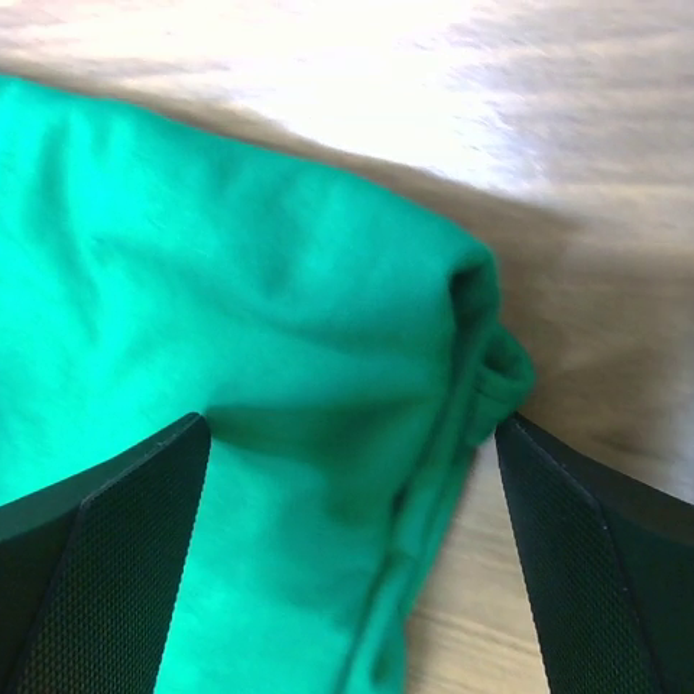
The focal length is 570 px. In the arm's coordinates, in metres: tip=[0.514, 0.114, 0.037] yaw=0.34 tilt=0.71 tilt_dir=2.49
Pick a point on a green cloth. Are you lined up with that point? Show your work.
Green cloth: at (126, 268)
Spot straight below the gripper: (349, 425)
Gap right in the picture ≈ -0.065 m
Gap up in the picture ≈ 0.039 m
Picture right, in the arm's axes = (cos(yaw), sin(yaw)) = (cos(0.34), sin(0.34)) = (0.943, 0.333)
Picture up, in the arm's axes = (-sin(yaw), cos(yaw)) = (-0.333, 0.943)
Move = gap right × picture right + gap up × picture up = -0.065 × (0.943, 0.333) + 0.039 × (-0.333, 0.943) = (-0.074, 0.015) m
New position = tip + move = (0.514, 0.114) + (-0.074, 0.015) = (0.440, 0.129) m
Length of the move = √((-0.074)² + 0.015²) = 0.076 m
Lined up (within 0.02 m)? 0.076 ≥ 0.02, so no
